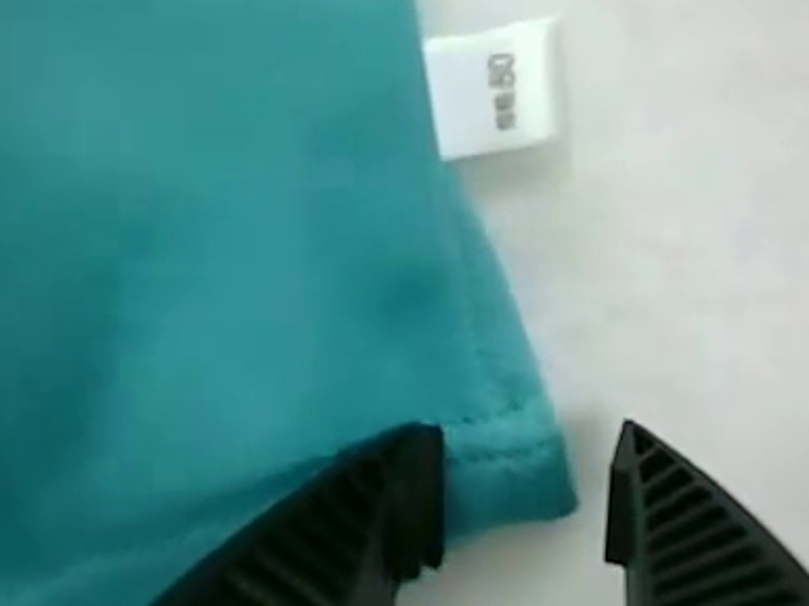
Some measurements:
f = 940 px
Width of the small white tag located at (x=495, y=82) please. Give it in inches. 0.6 inches
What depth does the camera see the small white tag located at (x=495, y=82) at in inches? 4.5 inches
